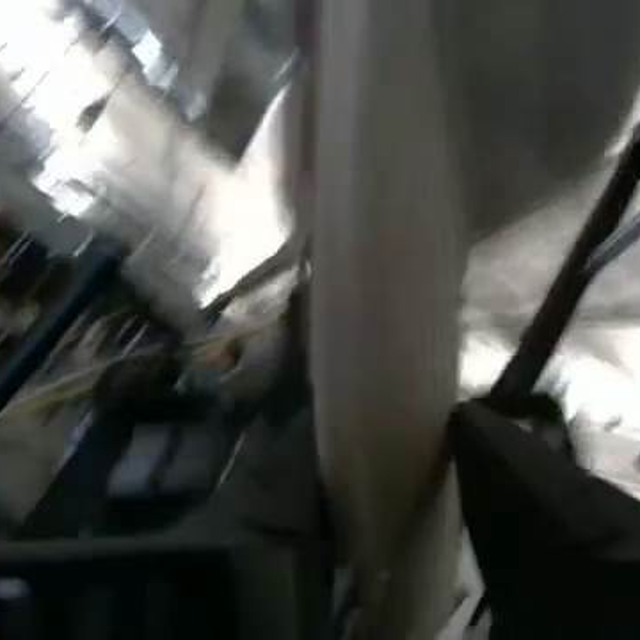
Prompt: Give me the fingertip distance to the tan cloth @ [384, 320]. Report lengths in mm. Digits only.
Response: 34

